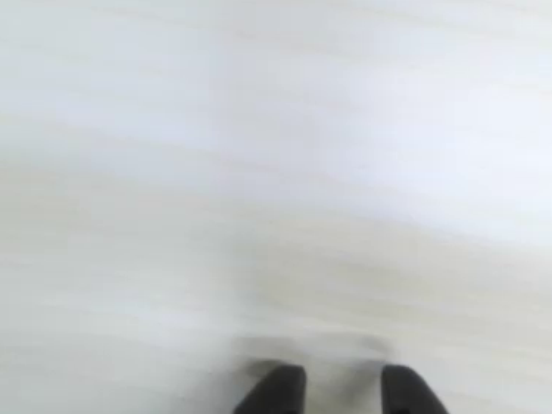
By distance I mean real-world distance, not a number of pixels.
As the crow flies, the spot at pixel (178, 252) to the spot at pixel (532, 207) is 9 centimetres.
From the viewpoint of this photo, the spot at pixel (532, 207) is 13 centimetres away.
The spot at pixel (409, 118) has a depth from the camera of 13 centimetres.
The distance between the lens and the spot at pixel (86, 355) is 12 centimetres.
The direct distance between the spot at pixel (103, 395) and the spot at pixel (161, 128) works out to 7 centimetres.
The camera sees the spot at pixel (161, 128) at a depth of 12 centimetres.
